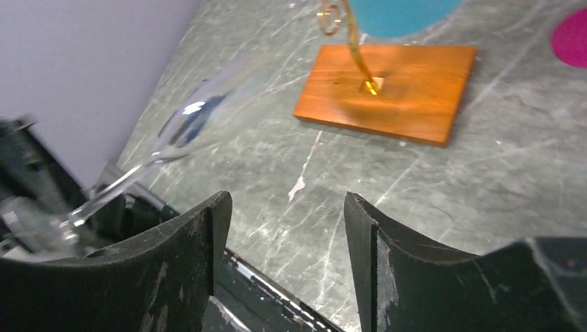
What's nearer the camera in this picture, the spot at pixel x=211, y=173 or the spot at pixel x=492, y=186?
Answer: the spot at pixel x=492, y=186
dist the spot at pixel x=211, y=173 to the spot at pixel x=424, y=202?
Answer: ~13.7 in
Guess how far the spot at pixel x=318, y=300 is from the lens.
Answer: ~13.8 in
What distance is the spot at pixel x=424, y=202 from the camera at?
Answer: ~12.8 in
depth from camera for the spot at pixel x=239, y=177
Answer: ~18.9 in
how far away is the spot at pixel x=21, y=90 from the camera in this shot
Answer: ~21.9 in
